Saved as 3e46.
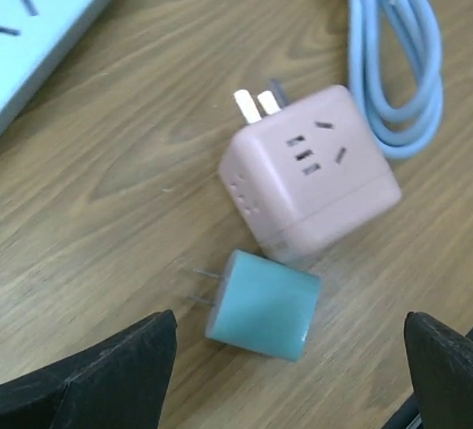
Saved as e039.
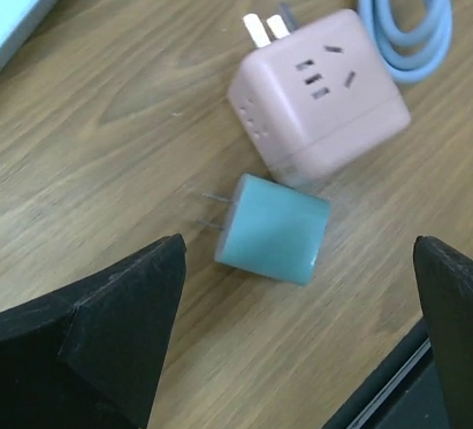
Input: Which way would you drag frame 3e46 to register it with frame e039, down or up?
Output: up
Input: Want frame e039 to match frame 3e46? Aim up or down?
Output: up
